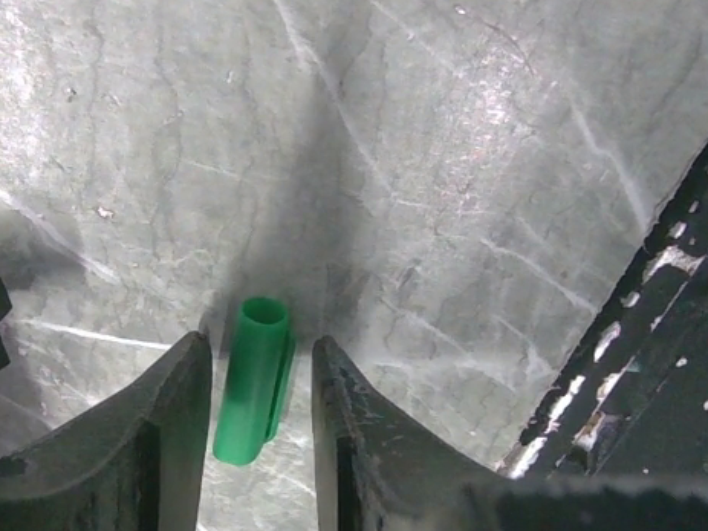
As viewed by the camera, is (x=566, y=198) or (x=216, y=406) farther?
(x=216, y=406)

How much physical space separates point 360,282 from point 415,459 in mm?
66

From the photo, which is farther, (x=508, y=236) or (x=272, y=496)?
(x=272, y=496)

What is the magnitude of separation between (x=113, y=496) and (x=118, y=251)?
0.079 m

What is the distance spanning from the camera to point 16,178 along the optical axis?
0.413ft

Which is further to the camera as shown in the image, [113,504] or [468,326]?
[468,326]

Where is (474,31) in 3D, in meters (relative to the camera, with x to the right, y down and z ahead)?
(0.021, -0.041, 0.117)

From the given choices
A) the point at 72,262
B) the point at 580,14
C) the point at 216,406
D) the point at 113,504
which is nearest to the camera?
the point at 113,504

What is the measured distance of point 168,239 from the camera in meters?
0.135

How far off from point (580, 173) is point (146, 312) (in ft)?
0.312

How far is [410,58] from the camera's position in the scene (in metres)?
0.118

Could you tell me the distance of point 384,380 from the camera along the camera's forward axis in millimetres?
157

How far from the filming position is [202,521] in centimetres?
18.2

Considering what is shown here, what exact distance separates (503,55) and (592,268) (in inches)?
1.98

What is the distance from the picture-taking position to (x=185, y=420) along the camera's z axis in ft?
0.352

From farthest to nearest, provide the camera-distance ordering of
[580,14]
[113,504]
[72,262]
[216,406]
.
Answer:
1. [216,406]
2. [72,262]
3. [580,14]
4. [113,504]

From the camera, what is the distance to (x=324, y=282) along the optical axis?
0.466 ft

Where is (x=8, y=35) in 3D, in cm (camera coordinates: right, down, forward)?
(-6.2, -4.1, 11.2)

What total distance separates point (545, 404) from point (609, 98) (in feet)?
0.244

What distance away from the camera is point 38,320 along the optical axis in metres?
0.144

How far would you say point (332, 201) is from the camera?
5.20 inches

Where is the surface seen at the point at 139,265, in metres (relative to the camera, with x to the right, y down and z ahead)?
(-0.046, 0.000, 0.138)
